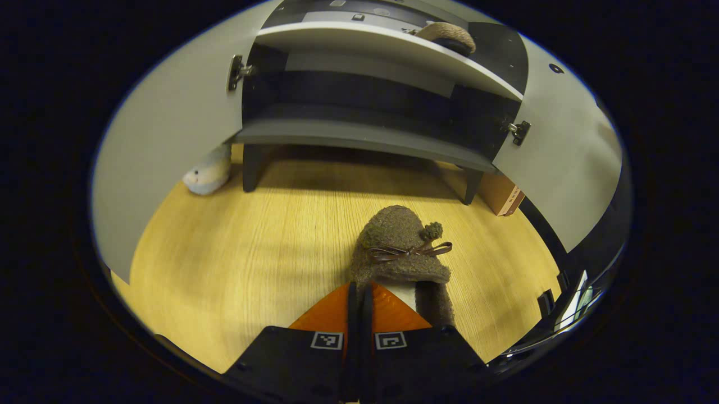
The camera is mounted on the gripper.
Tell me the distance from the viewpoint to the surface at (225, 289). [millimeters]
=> 164 millimeters.
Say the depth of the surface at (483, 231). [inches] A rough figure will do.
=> 13 inches.
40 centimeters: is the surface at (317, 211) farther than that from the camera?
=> No.
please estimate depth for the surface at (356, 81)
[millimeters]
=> 422 millimeters.
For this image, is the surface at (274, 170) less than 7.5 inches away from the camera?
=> No.
